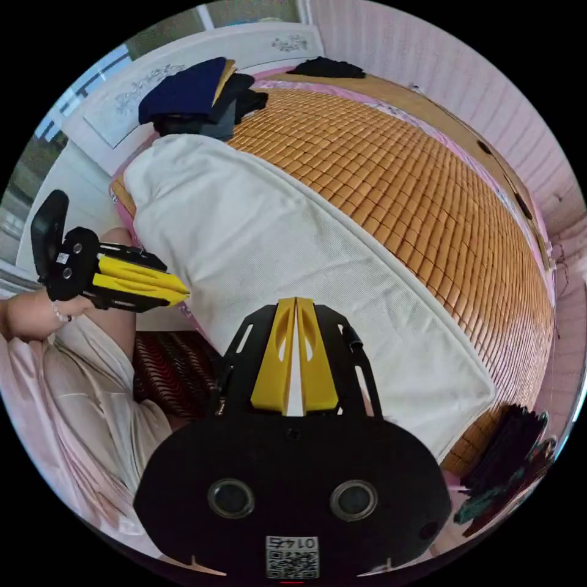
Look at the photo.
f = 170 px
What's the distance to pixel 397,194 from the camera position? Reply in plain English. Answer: It's 251 millimetres away.
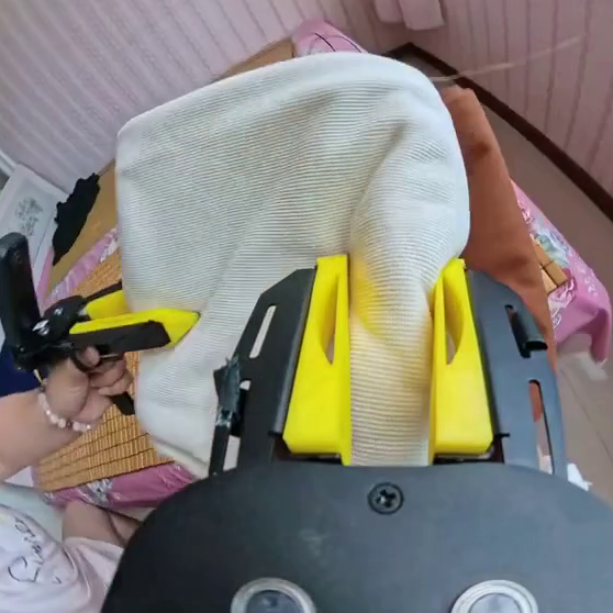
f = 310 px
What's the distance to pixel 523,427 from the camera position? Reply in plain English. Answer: It's 54 millimetres away.
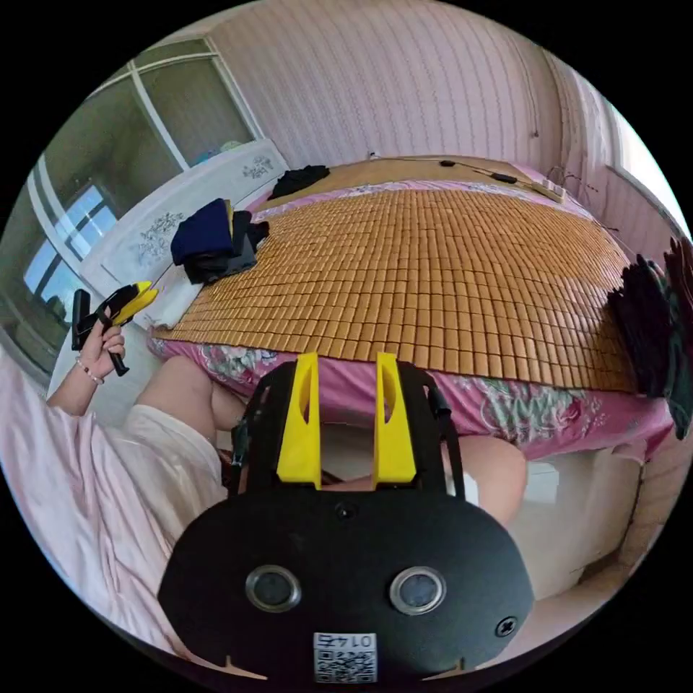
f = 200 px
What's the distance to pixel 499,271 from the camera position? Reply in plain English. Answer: It's 319 millimetres away.
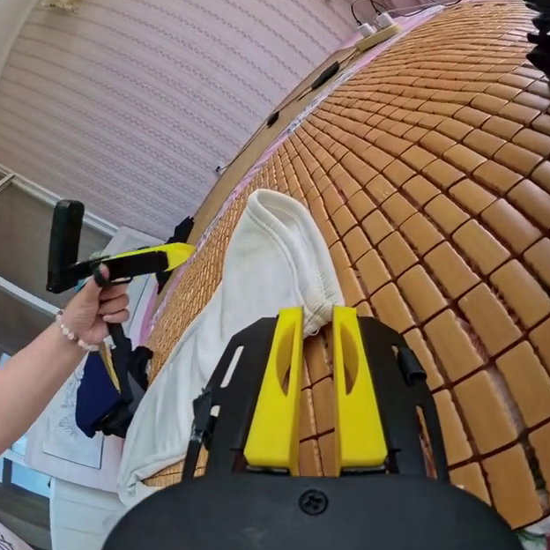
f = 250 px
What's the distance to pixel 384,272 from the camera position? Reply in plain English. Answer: It's 153 millimetres away.
